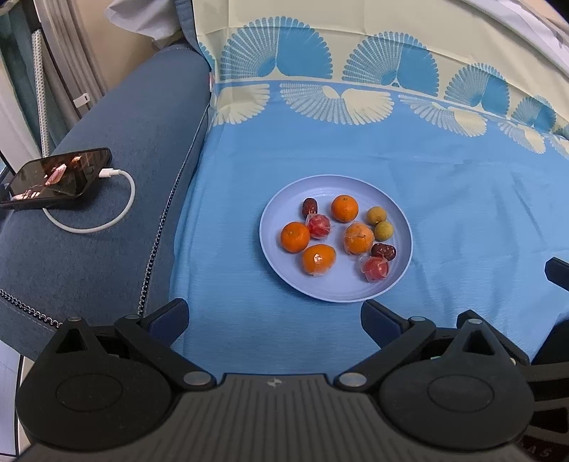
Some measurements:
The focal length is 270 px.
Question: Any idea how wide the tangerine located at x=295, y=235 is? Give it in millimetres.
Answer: I'd estimate 36 millimetres.

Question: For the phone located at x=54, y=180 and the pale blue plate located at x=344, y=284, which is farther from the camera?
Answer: Probably the pale blue plate.

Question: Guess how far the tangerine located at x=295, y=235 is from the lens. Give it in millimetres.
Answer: The tangerine located at x=295, y=235 sits about 320 millimetres away.

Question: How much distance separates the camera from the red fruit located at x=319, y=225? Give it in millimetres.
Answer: About 329 millimetres from the camera.

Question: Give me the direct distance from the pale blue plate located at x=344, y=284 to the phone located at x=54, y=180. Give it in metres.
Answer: The distance is about 0.354 metres.

